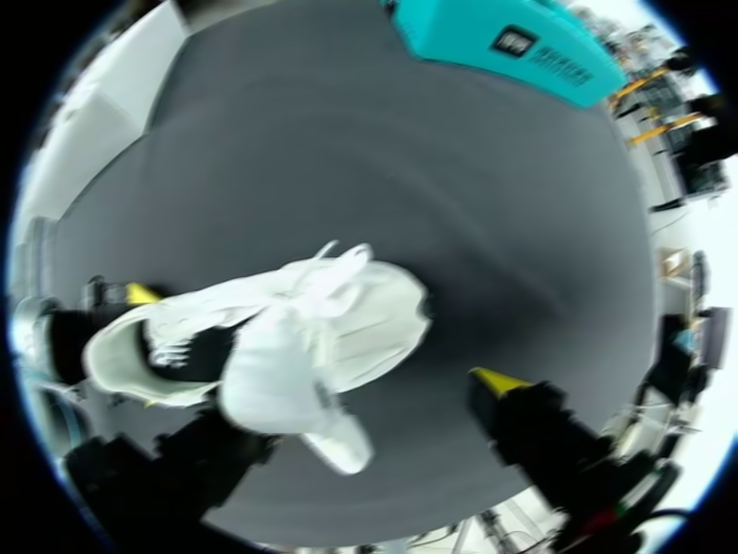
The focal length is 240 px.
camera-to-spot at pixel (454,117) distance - 8.8 inches.
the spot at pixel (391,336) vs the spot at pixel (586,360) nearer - The spot at pixel (391,336).
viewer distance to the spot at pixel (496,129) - 9.2 inches.
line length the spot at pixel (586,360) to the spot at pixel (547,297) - 6.0 inches.
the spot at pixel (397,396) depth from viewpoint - 8.5 inches.
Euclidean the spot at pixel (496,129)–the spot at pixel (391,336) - 10.7 inches.
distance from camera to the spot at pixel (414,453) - 8.6 inches.
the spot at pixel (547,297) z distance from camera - 9.6 inches.
